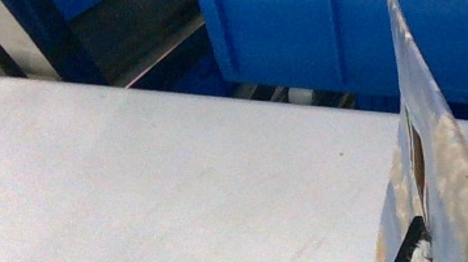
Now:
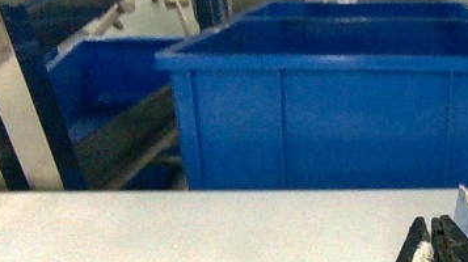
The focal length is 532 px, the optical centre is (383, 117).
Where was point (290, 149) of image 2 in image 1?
[347, 35]
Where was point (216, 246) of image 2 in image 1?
[207, 195]
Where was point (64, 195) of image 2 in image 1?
[50, 88]
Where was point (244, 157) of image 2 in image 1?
[284, 42]
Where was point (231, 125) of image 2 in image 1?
out of view
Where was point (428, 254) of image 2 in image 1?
on the gripper
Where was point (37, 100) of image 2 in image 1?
out of view
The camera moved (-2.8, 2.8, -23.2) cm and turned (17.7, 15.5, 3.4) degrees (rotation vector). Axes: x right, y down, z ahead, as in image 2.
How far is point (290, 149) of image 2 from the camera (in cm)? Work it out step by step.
In image 1: (347, 35)
Lens distortion: small
With the camera's turn undone = (347, 35) rotated by (-17.7, -15.5, -3.4) degrees = (195, 209)
Shift in x = 195 − 290 = -95 px
Pixels from centre = 195 − 383 = -188 px
Depth = (focal length × move right − pixels from centre × move ahead) / shift = (532 × (-2.8) − (-188) × (-23.2)) / (-95) = (-1489.6 − 4361.6) / (-95) = -5851.2 / (-95) = 61.6 cm
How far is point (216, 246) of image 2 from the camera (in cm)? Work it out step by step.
In image 1: (207, 195)
Lens distortion: small
With the camera's turn undone = (207, 195) rotated by (-17.7, -15.5, -3.4) degrees = (5, 424)
Shift in x = 5 − 216 = -211 px
Pixels from centre = 5 − 383 = -378 px
Depth = (focal length × move right − pixels from centre × move ahead) / shift = (532 × (-2.8) − (-378) × (-23.2)) / (-211) = (-1489.6 − 8769.6) / (-211) = -10259.2 / (-211) = 48.6 cm
